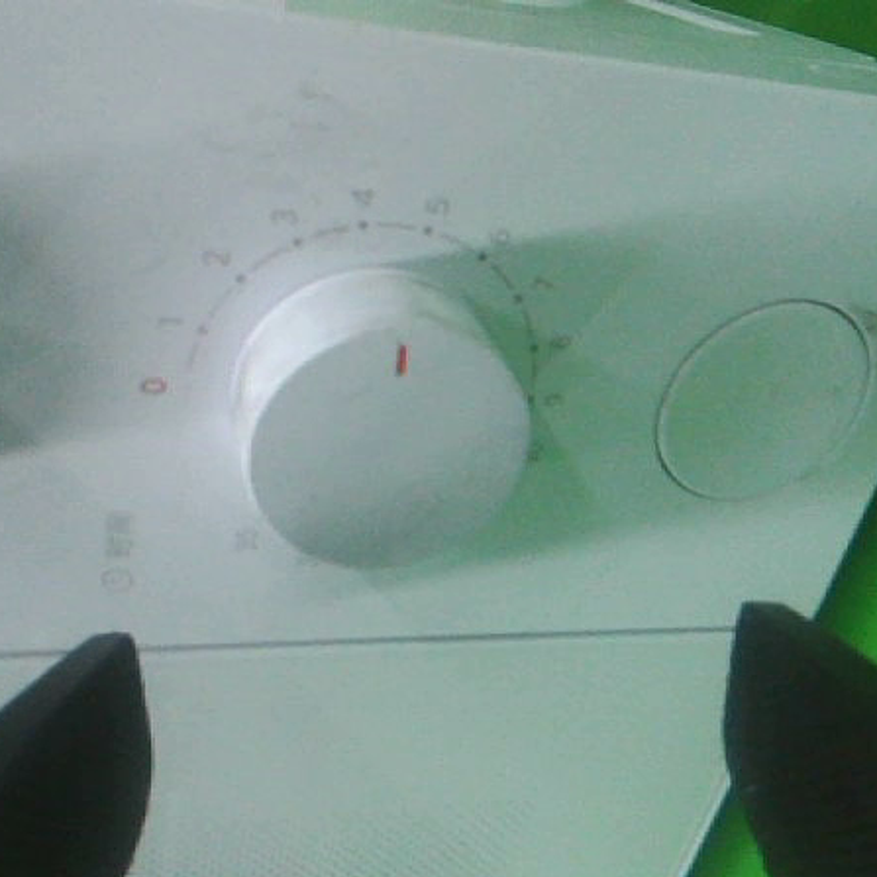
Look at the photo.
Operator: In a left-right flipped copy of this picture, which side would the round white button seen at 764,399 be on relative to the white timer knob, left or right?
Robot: left
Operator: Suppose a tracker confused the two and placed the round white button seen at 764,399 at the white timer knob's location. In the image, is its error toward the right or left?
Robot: left
